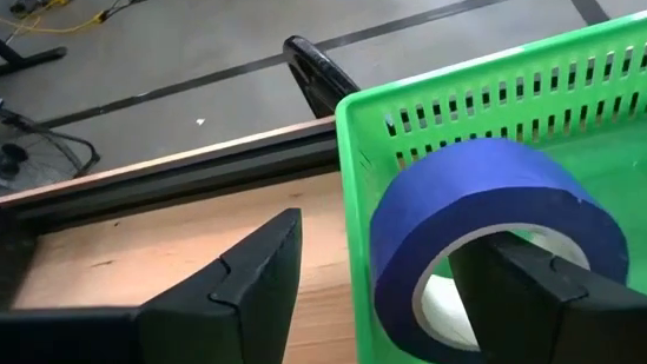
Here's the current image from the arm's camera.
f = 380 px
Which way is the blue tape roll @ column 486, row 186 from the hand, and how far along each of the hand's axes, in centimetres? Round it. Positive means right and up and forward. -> +2, +2, -2
